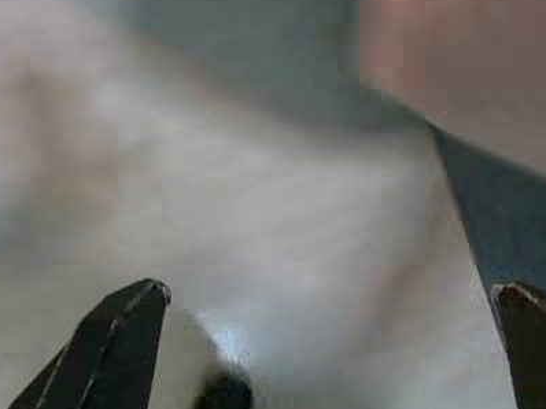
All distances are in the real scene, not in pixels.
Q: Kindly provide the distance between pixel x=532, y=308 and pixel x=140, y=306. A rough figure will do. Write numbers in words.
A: seven centimetres
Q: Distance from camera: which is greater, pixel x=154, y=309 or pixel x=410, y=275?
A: pixel x=410, y=275
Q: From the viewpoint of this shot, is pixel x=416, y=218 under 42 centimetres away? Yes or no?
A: no
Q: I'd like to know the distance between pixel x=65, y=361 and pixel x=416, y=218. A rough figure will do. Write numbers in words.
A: seventy-eight centimetres
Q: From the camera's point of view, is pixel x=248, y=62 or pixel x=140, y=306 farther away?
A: pixel x=248, y=62
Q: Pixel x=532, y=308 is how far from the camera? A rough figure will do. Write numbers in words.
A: nine centimetres
